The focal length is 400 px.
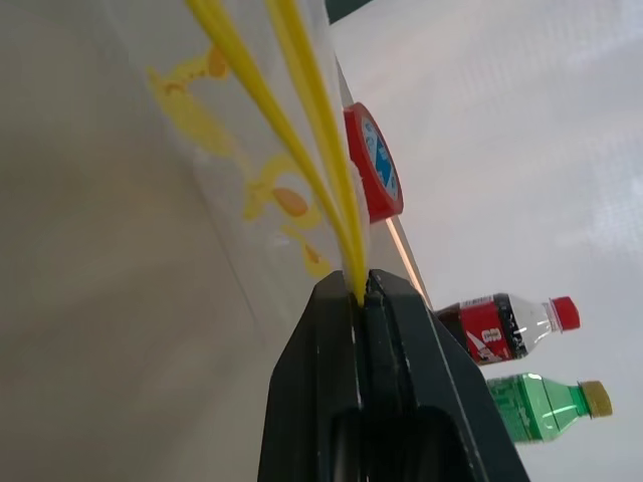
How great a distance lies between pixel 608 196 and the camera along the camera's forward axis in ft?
1.914

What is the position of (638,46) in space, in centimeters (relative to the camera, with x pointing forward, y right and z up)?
(55.2, 45.5, 27.4)

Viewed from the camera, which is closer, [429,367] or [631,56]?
[429,367]

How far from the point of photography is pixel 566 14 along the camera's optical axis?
576mm

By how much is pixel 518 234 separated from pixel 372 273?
63.7 cm

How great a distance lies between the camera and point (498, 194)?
636 millimetres

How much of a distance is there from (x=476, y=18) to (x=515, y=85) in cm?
12.4

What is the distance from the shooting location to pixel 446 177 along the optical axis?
0.661m

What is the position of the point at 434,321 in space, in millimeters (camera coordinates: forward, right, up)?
(69, 21, -14)

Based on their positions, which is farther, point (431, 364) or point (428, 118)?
point (428, 118)

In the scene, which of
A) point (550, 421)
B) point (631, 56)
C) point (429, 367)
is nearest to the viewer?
point (429, 367)

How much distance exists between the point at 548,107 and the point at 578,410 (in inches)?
17.80

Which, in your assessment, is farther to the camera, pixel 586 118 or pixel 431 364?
pixel 586 118

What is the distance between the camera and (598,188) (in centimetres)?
58.6

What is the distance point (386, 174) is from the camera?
0.380 metres

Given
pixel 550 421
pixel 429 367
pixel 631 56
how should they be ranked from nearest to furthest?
pixel 429 367, pixel 550 421, pixel 631 56

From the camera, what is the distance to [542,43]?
1.937 feet

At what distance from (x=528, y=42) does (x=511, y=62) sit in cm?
3.5

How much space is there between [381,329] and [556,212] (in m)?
0.655

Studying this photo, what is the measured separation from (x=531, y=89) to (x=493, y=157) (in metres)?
0.113

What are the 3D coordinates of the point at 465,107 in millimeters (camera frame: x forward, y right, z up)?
(638, 243, 216)

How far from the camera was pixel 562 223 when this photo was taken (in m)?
0.609

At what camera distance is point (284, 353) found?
0.223 ft
